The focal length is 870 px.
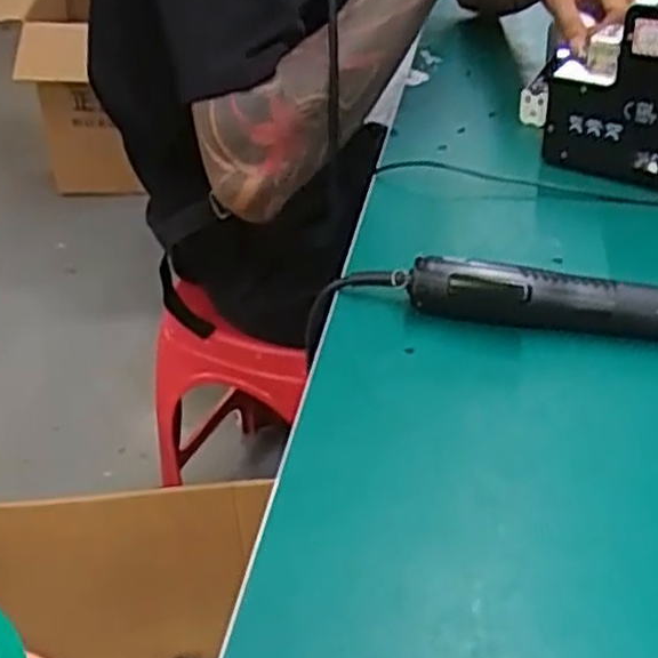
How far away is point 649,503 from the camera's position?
1.511ft

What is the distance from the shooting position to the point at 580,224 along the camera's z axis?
28.06 inches

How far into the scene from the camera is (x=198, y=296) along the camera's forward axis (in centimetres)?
107.5

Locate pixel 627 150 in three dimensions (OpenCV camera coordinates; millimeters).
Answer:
(255, -152, 744)

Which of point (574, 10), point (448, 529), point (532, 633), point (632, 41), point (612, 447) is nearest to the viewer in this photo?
point (532, 633)

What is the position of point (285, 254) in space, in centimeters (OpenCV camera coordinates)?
(-4.9, -8.3, 99.0)

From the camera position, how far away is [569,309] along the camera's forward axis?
57.0 cm

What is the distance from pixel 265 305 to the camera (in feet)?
3.467

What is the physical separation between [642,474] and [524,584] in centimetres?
11.1

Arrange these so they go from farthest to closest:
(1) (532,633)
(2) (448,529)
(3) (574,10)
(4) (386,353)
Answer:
(3) (574,10) > (4) (386,353) > (2) (448,529) > (1) (532,633)

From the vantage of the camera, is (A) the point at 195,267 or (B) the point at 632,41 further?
(A) the point at 195,267

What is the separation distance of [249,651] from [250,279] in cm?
67.4

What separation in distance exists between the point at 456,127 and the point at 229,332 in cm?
37.0

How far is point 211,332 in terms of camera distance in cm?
106.1

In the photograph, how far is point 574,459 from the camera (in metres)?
0.485

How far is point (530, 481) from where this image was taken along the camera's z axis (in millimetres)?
471

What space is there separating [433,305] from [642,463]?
17.6 centimetres

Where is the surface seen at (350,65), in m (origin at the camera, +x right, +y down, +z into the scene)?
(0.018, -0.208, 0.713)

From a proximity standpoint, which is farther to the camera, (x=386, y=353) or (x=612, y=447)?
(x=386, y=353)

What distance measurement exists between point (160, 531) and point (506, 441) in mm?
551

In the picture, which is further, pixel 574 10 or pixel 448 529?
pixel 574 10

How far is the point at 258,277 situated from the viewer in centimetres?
102.2

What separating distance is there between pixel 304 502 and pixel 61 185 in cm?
202.4
